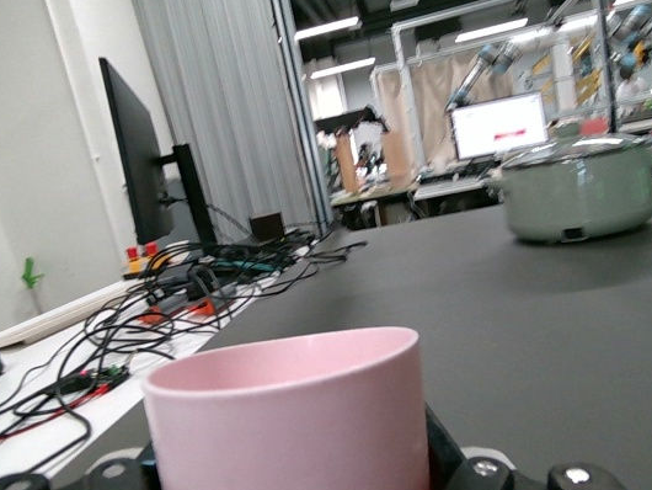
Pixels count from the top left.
| the surface at x=83, y=334 depth value | 35.9 in |
| proximity winner the cup seen at x=287, y=438 vs the surface at x=374, y=324 | the cup seen at x=287, y=438 |
| 3D distance between the cup seen at x=287, y=438 and the surface at x=374, y=324 | 20.3 in |
| foreground pick, the surface at x=22, y=160 vs the surface at x=651, y=387 | the surface at x=651, y=387 |
